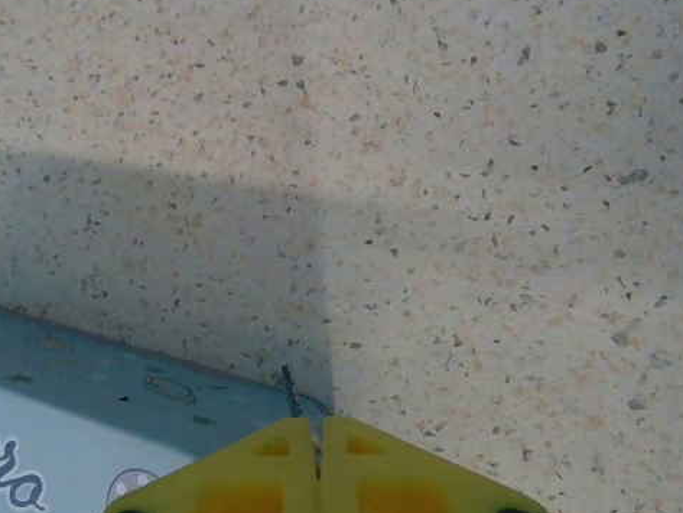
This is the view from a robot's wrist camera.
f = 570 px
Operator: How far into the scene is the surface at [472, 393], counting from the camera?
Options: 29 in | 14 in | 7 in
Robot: 7 in
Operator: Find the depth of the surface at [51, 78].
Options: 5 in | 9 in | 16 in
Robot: 9 in
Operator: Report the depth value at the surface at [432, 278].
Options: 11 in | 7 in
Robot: 7 in
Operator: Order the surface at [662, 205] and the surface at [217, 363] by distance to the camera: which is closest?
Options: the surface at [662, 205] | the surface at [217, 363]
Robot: the surface at [662, 205]
